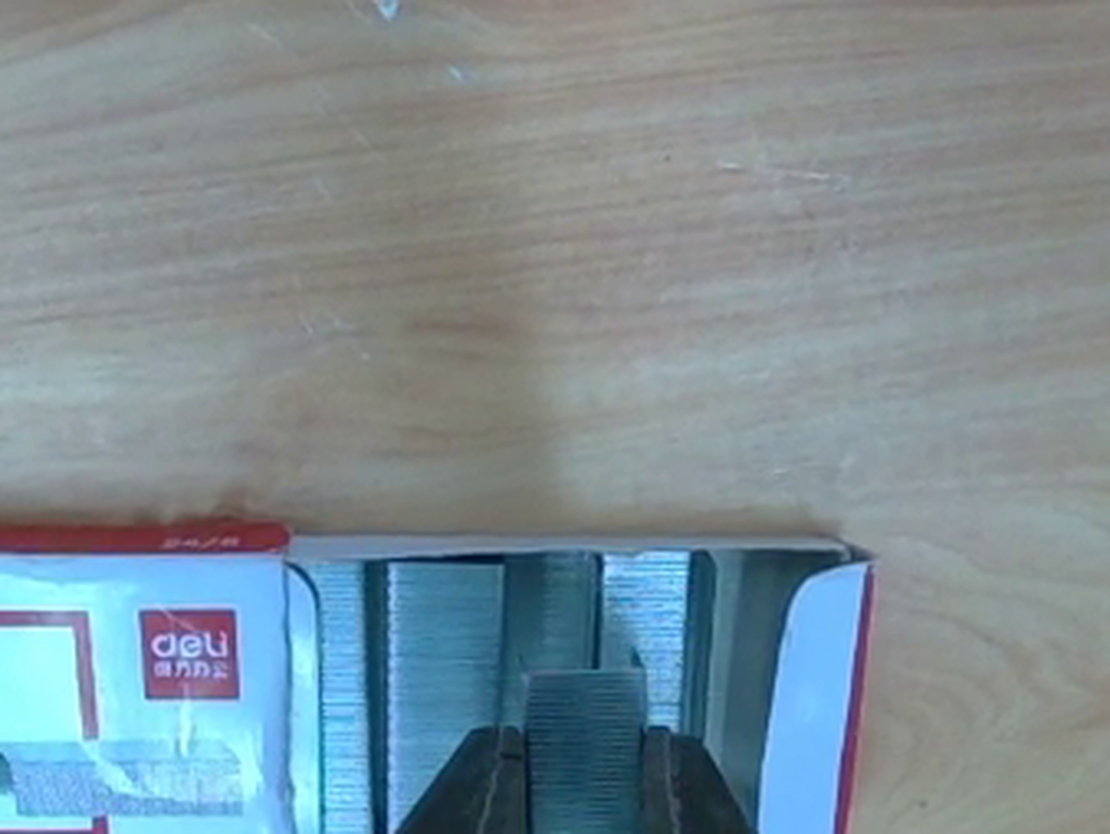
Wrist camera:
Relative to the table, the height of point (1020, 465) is 0 mm.
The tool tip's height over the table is 17 mm.
